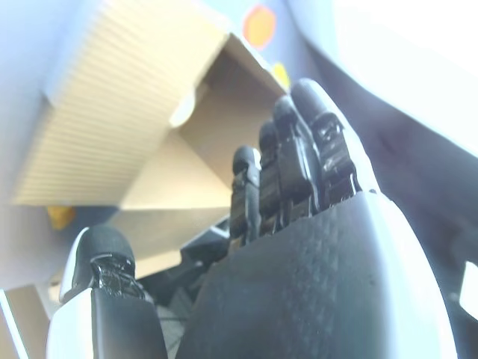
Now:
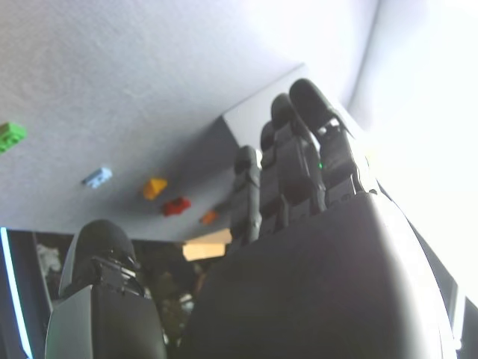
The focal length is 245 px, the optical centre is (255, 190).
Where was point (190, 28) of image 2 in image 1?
out of view
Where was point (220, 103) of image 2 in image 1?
[19, 76]
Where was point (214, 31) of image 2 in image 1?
out of view
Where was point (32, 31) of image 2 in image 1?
out of view
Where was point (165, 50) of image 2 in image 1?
out of view
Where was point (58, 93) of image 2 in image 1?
out of view
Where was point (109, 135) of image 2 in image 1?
out of view
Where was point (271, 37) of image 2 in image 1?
out of view
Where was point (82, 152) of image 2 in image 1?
out of view
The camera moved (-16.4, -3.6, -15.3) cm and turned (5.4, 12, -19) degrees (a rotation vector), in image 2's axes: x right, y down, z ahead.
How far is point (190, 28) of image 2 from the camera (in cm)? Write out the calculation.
Match in image 1: out of view, so can't triangulate
Depth by eye ≈ 22.9 cm
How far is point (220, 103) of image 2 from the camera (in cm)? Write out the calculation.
Match in image 1: (19, 76)
Lens distortion: too large to triangulate
Depth by eye ≈ 33.5 cm
